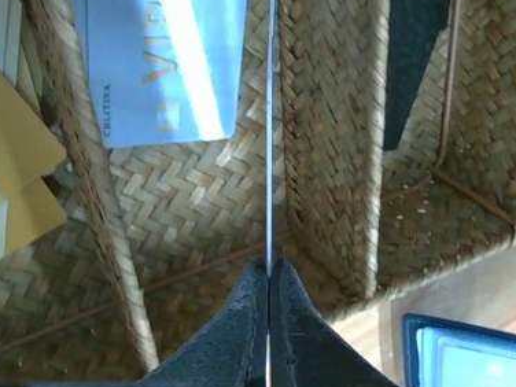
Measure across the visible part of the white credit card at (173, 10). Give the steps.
Physical size ≈ 5.3 cm
Edges: (85, 6), (245, 14)
Size in pixels = √((245 - 85)² + (14 - 6)²) = 160 px
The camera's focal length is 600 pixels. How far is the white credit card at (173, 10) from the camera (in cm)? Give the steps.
Distance from the camera = focal length × physical size / size in pixels = 600 × 5.3 / 160 = 19.9 cm
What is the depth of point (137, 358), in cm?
20.6
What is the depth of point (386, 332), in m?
0.349
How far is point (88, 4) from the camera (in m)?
0.181
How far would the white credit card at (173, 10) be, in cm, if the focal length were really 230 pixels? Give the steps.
Distance from the camera = focal length × physical size / size in pixels = 230 × 5.3 / 160 = 7.6 cm
